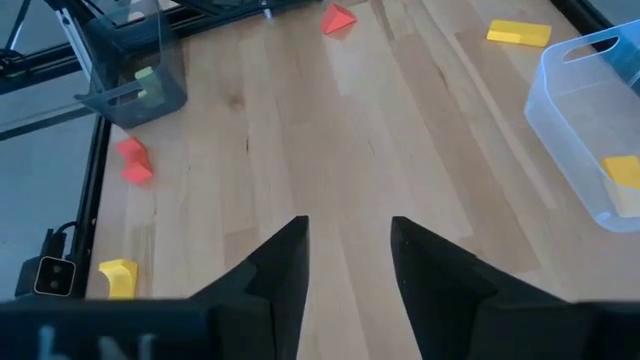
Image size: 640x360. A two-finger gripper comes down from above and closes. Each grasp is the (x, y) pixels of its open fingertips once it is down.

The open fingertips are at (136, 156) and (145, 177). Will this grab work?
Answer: No

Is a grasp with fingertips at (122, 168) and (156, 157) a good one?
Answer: Yes

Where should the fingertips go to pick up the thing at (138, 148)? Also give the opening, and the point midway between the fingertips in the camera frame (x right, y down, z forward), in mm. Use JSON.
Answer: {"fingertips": [[148, 139], [151, 181]], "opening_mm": 77, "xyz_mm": [-244, -30, 472]}

